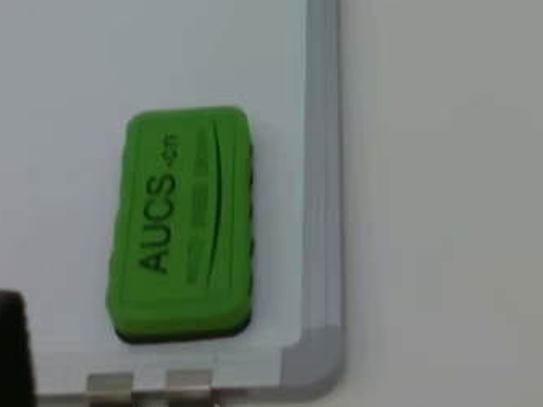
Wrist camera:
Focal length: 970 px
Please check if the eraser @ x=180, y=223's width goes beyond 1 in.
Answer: Yes
